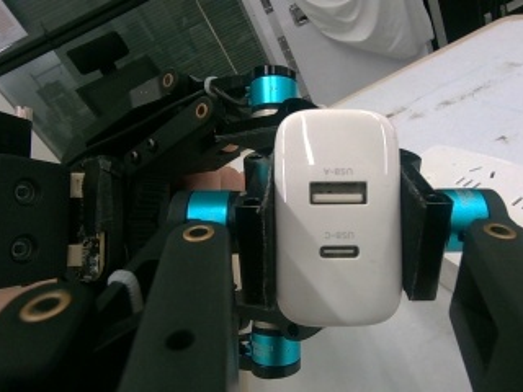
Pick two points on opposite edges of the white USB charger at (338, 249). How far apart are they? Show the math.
Physical size: about 5.7 cm
Opposite edges: (335, 109), (340, 325)
Size in pixels = sqrt((340 - 335)^2 + (325 - 109)^2) = 216 px
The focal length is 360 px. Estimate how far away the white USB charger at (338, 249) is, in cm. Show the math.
Depth = focal length * physical size / size in pixels = 360 * 5.7 / 216 = 9.5 cm
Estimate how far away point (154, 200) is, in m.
0.150
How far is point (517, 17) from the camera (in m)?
0.561
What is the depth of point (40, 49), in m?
1.638
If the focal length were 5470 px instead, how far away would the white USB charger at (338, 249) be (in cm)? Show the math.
Depth = focal length * physical size / size in pixels = 5470 * 5.7 / 216 = 144.3 cm
